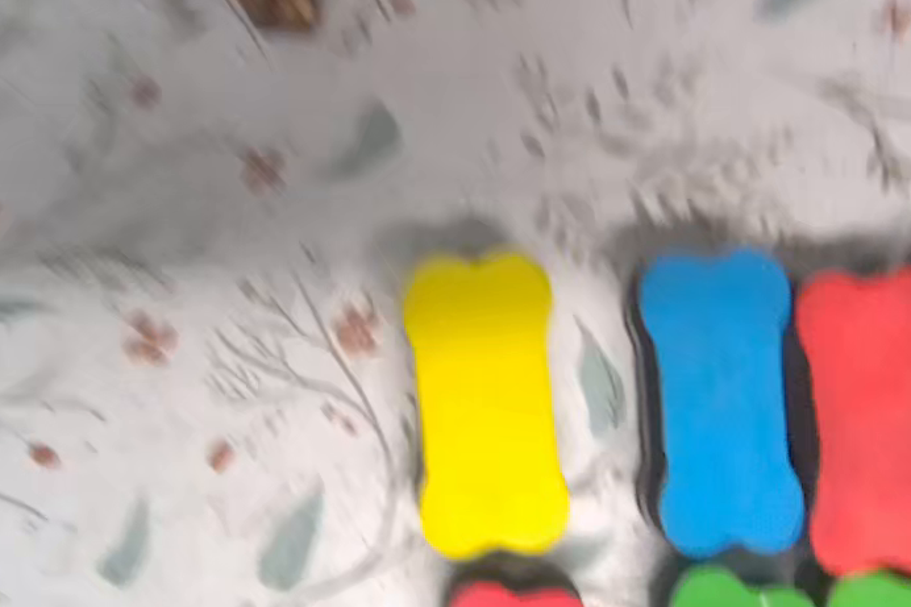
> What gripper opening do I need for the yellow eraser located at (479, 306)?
0.034 m
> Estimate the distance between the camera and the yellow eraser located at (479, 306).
0.226 m
